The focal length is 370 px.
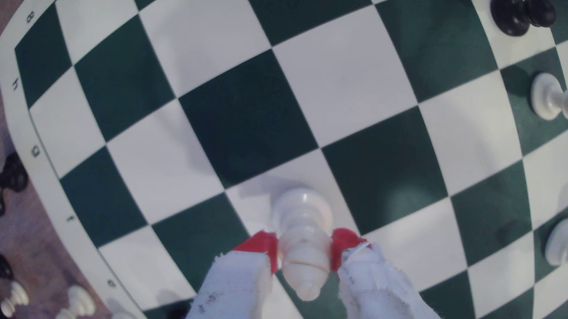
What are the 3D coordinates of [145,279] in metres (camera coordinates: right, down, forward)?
(-0.069, 0.051, 0.144)

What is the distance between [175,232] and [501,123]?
134 mm

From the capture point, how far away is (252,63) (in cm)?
11.6

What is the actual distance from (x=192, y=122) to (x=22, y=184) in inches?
4.15

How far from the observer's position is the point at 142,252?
140 millimetres

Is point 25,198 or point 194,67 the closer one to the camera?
point 194,67

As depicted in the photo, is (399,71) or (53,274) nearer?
(399,71)

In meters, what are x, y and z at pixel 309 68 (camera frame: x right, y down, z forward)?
(0.004, -0.032, 0.116)

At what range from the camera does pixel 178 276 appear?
0.468 feet

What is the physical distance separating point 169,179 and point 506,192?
0.133 m

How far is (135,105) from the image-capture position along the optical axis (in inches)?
4.77

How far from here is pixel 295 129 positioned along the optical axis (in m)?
0.122

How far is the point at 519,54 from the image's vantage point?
0.359ft

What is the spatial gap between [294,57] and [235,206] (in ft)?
0.188

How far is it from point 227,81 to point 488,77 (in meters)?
0.094

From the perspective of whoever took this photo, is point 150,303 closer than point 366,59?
No

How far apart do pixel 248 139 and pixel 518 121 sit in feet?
0.341

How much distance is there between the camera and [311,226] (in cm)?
10.9

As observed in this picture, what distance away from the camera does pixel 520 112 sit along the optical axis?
0.116 meters

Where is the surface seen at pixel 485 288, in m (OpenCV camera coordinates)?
(0.088, 0.057, 0.141)

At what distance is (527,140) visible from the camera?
0.392 feet
